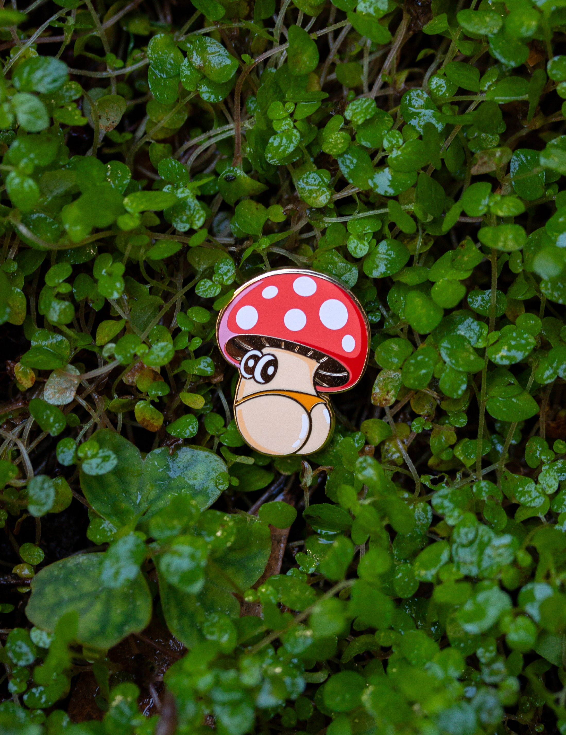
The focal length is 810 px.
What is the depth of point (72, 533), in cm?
14.8
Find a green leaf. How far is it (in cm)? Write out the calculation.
Location: (149, 479)
Endpoints: (82, 486), (224, 472)
Span in the image = √((224 - 82)² + (486 - 472)²) = 143 px
Actual span ≈ 2.4 cm
Depth = focal length × actual span / span in the image = 810 × 2.4 / 143 = 13.6 cm
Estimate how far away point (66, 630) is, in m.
0.113
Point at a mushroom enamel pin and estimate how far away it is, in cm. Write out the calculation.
Location: (291, 356)
Endpoints: (280, 453), (303, 271)
Span in the image = √((303 - 280)² + (453 - 271)²) = 183 px
Actual span ≈ 3.1 cm
Depth = focal length × actual span / span in the image = 810 × 3.1 / 183 = 13.7 cm
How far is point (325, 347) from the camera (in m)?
0.137
